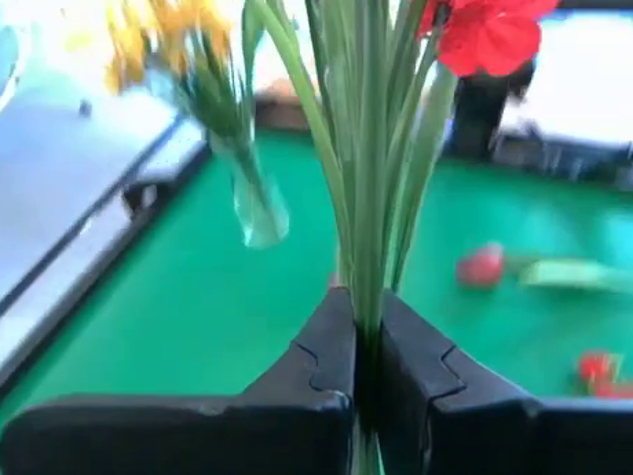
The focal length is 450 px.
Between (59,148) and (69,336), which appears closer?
(69,336)

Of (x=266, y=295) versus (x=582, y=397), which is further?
(x=266, y=295)

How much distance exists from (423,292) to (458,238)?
0.262 ft

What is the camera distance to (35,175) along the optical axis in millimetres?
2253

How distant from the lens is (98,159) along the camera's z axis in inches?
88.57

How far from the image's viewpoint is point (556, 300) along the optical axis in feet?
1.373

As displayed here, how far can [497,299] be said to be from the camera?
1.412 ft

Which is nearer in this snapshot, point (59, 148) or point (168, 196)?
point (168, 196)

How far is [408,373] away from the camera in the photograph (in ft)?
0.217

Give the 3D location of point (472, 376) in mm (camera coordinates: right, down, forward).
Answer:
(23, 20, 65)

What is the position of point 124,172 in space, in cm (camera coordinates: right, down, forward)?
(-92.2, -31.1, 213.2)

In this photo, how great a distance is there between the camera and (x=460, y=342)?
410 mm

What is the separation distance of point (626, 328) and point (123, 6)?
1.609 ft

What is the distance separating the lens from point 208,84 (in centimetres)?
39.1

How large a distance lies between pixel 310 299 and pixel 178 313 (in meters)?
0.148

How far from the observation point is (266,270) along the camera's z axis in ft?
1.663

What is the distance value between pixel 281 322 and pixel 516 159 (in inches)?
13.32

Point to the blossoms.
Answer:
(487, 25)
